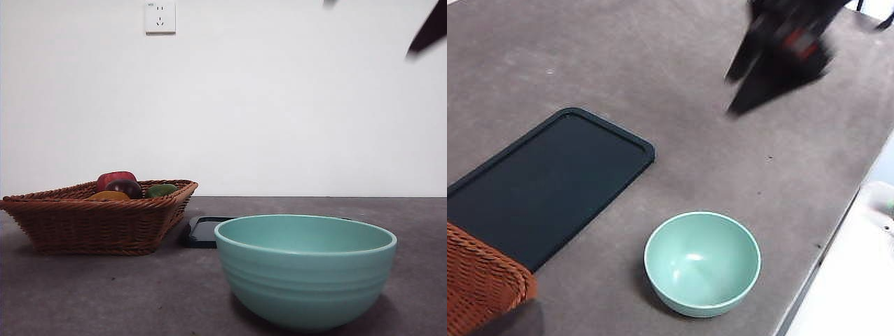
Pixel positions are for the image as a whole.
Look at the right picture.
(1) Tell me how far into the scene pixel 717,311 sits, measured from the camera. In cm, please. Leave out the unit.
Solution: 48.3
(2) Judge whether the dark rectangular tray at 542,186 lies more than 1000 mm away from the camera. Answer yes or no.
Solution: no
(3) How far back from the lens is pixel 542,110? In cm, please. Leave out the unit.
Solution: 74.9
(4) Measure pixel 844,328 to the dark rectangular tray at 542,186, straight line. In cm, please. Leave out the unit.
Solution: 39.5
